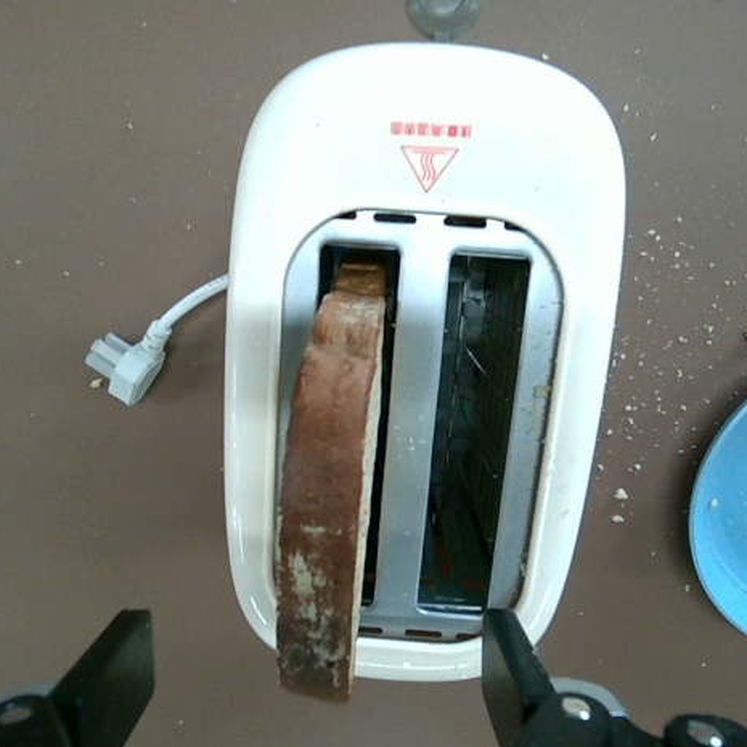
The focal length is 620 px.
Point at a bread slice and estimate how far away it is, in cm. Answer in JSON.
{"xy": [336, 402], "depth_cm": 14.1}
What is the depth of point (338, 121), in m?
0.182
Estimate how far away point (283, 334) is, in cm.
20.1
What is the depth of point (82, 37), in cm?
32.7
